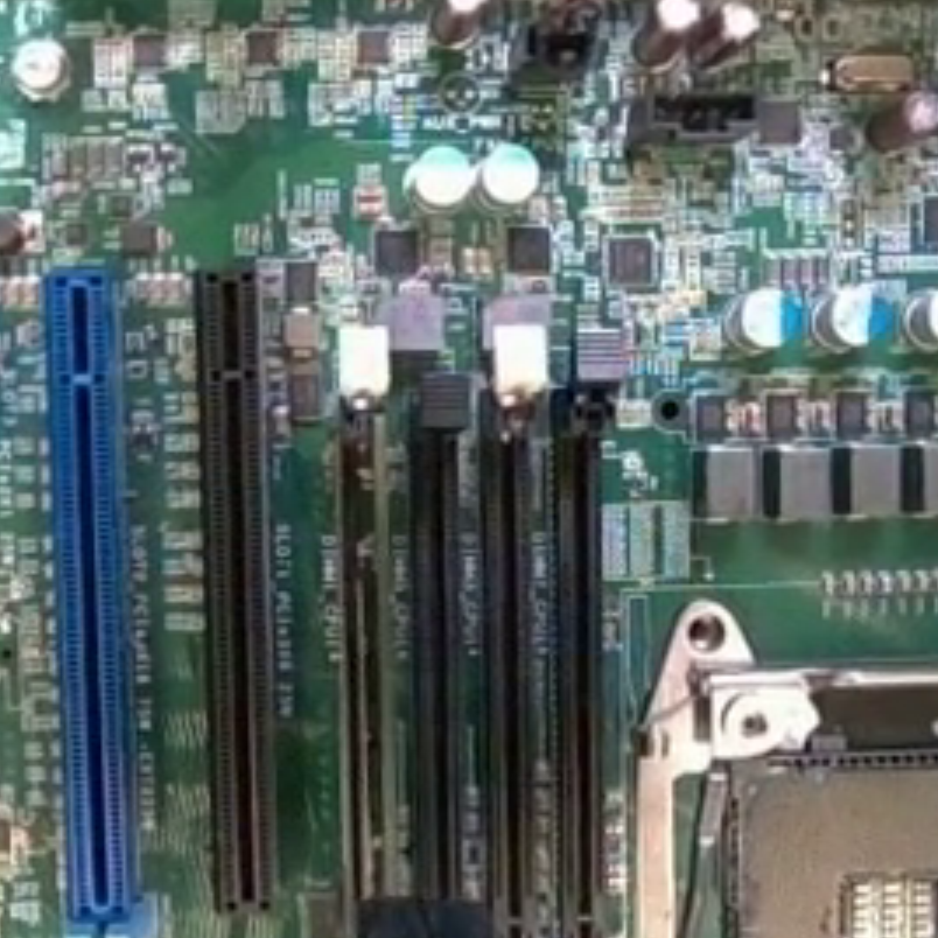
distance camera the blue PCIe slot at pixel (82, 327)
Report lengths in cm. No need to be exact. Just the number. 19
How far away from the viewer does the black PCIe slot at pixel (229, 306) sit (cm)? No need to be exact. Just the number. 19
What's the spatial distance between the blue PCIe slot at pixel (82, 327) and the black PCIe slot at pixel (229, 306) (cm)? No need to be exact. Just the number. 2
